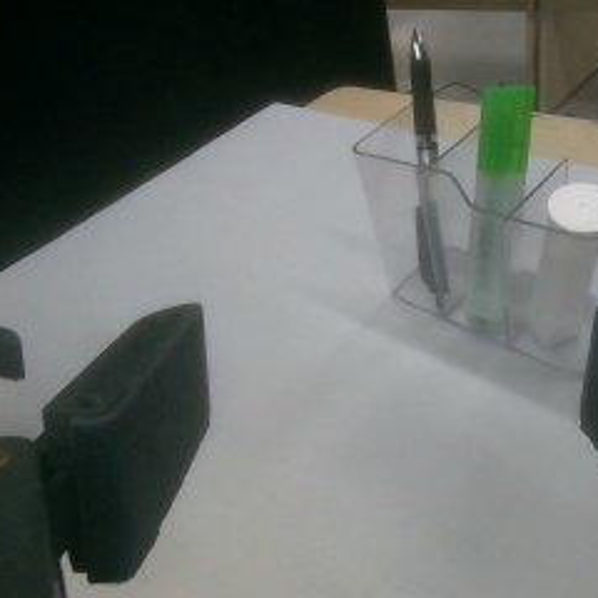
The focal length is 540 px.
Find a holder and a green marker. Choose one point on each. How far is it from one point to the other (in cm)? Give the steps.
Holder: pixel (507, 267), depth ≈ 24.8 cm
Green marker: pixel (507, 125), depth ≈ 25.3 cm
Offset in the image plane ≈ 6.7 cm
Depth offset = 25.3 − 24.8 = 0.5 cm
Straight-line distance = √(offset in the image plane² + depth offset²) = √(6.7² + 0.5²) = 6.7 cm
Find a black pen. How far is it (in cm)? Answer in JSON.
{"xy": [424, 123], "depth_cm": 28.8}
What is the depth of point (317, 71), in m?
1.352
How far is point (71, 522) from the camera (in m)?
0.065
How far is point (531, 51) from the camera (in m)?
1.694
